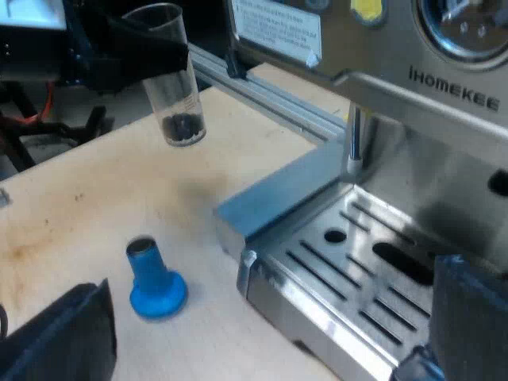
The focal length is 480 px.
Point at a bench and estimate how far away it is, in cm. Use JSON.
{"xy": [95, 198], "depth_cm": 56.4}
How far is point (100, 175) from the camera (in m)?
0.598
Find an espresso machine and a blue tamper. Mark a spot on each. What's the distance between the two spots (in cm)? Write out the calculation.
Espresso machine: pixel (413, 87), depth ≈ 19.6 cm
Blue tamper: pixel (155, 282), depth ≈ 41.2 cm
Offset across the image ≈ 19.0 cm
Depth offset = 41.2 - 19.6 = 21.6 cm
Distance = sqrt(offset across the image^2 + depth offset^2) = sqrt(19.0^2 + 21.6^2) = 28.8 cm
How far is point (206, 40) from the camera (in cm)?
142.6
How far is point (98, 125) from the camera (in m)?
2.093
